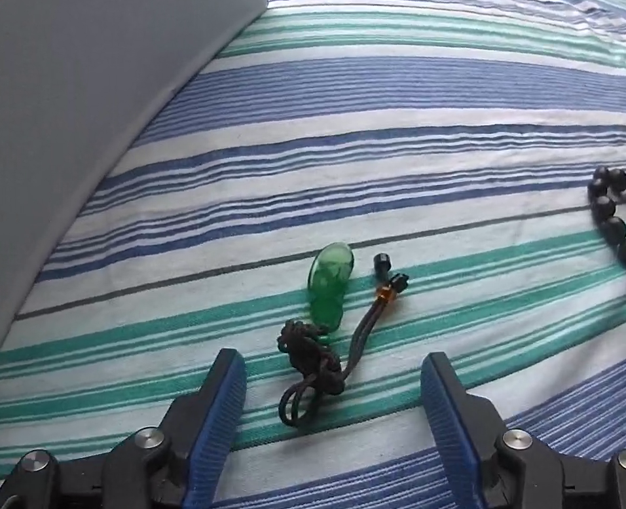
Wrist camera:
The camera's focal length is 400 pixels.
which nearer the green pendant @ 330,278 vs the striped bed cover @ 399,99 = green pendant
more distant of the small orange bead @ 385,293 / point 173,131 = point 173,131
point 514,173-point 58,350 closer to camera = point 58,350
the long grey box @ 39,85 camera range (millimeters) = 107
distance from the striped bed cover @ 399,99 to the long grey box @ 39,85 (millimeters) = 168
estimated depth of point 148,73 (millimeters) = 166
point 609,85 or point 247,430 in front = point 247,430
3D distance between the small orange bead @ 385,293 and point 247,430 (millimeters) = 64
